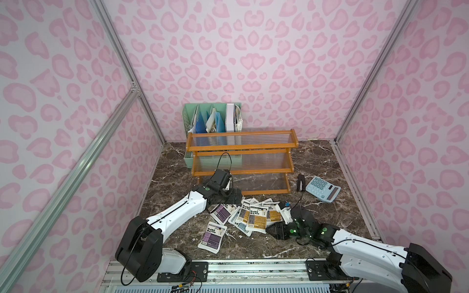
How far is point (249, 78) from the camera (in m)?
0.96
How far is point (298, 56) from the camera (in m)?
0.88
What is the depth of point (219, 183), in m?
0.67
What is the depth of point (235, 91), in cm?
101.2
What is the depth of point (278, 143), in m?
0.81
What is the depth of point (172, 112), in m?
1.10
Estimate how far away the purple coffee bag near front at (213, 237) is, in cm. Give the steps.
Physical size: about 8.9 cm
Edge pixels: (204, 233), (222, 241)
Size in the image = sqrt((222 - 204)^2 + (241 - 233)^2) = 20 px
Focal length: about 180 px
Depth = focal length * physical size / size in the image = 180 * 8.9 / 20 = 80.1 cm
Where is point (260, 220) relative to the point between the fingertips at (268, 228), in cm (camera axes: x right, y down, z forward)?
-3.1, -2.6, 3.3
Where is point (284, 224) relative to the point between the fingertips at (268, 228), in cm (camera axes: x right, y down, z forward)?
5.2, -4.9, -7.7
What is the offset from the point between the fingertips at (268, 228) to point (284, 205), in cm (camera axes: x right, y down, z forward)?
6.2, -11.2, -4.2
